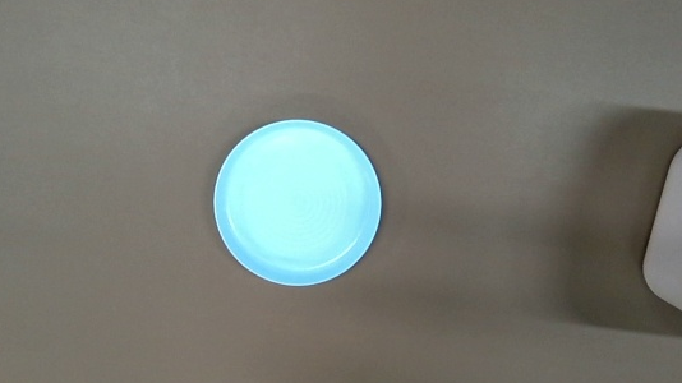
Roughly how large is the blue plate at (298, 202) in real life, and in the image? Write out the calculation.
Real size ~ 18.8 cm
Edges: (213, 202), (382, 202)
Apparent size = 382 - 213 = 169 px
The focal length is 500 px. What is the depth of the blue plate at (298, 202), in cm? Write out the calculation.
Distance from the camera = focal length * real size / apparent size = 500 * 18.8 / 169 = 55.6 cm
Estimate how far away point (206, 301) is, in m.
0.595
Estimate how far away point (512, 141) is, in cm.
55.1
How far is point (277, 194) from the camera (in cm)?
56.3
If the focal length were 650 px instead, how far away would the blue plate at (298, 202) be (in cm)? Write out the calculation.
Distance from the camera = focal length * real size / apparent size = 650 * 18.8 / 169 = 72.3 cm
